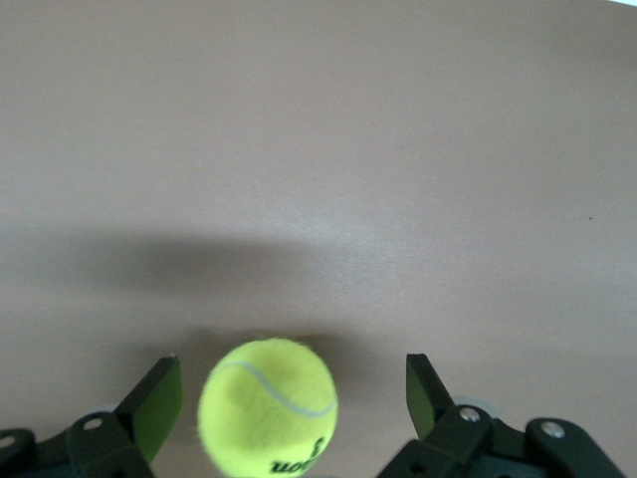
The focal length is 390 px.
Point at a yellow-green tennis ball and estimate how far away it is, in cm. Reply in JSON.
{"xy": [269, 403], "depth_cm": 16.6}
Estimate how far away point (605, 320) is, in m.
0.243
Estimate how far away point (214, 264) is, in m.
0.215
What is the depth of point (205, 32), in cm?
22.2
